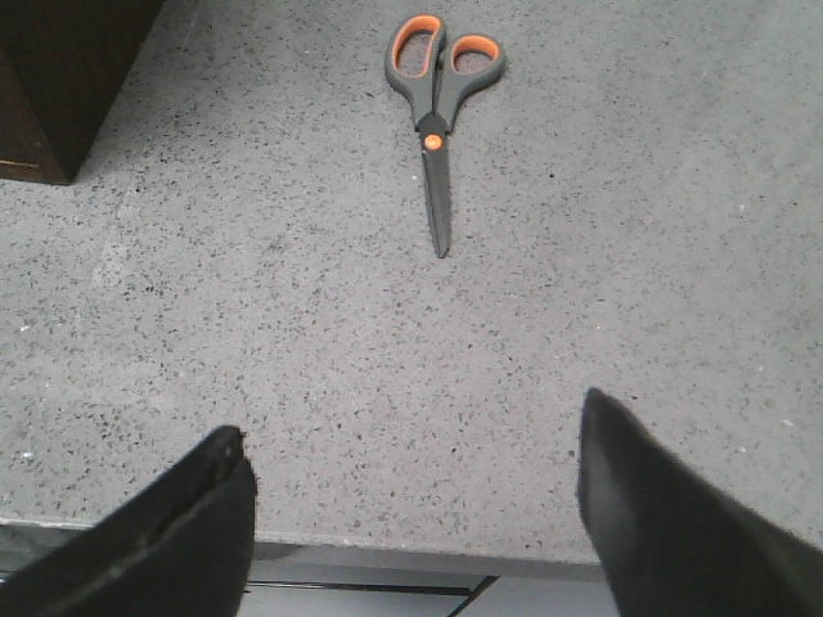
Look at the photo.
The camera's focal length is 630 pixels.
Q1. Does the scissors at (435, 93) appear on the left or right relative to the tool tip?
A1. Right.

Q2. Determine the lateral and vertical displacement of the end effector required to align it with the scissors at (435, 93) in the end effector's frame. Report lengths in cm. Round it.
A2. Right 1 cm, then up 5 cm.

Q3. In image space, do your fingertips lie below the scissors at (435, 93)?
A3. Yes.

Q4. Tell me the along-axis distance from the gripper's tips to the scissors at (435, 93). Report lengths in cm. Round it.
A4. 32 cm.

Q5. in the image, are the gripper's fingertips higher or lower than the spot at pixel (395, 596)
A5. Higher.

